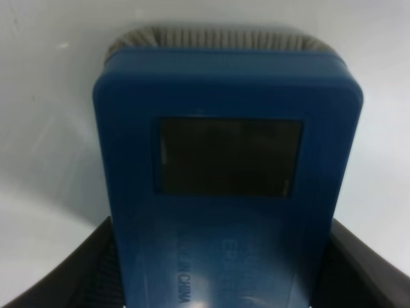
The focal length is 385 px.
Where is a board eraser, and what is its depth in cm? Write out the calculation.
Pixel: (228, 191)
Edges: (104, 167), (345, 167)
Span in pixels = 345 − 104 = 241 px
Physical span ≈ 5.4 cm
Distance = focal length × physical span ÷ span in pixels = 385 × 5.4 ÷ 241 = 8.6 cm
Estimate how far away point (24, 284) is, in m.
0.14
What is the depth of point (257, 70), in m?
0.08
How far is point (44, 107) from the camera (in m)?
0.10
